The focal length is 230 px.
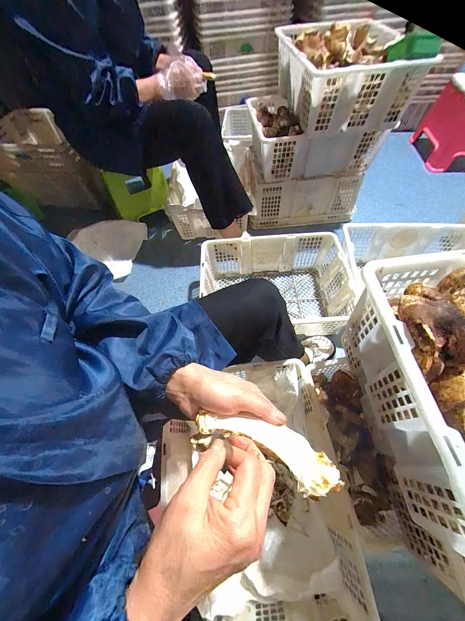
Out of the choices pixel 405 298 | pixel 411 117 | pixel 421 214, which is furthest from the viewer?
pixel 411 117

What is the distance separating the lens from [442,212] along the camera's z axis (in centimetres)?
104.0

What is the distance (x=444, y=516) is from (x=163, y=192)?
120.9 cm

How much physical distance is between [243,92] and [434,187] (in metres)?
1.162

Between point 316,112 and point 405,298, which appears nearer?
point 405,298

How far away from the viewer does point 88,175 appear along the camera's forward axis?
41.19 inches

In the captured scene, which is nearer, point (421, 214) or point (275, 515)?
point (275, 515)

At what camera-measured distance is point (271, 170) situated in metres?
0.877

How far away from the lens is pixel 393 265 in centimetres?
33.1

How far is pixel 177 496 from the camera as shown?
0.577ft

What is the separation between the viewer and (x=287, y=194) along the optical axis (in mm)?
945

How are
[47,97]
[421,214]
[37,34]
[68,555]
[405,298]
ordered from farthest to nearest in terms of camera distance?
[421,214], [47,97], [37,34], [405,298], [68,555]

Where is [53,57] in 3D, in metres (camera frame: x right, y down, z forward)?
(-0.477, -0.674, 0.622)

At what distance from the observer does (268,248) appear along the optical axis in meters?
0.844

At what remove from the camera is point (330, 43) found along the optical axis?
70.1 centimetres

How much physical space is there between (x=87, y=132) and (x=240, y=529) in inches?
42.36

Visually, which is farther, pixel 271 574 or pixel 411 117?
pixel 411 117

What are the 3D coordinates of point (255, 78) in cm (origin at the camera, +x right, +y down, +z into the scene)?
(12.2, -125.3, 126.1)

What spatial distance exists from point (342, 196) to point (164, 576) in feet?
3.757

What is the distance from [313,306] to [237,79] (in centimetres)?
133.8

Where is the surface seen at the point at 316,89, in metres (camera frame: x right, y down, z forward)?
(0.218, -0.577, 0.608)

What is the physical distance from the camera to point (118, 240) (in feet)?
3.379

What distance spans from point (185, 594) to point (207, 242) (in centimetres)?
80.5
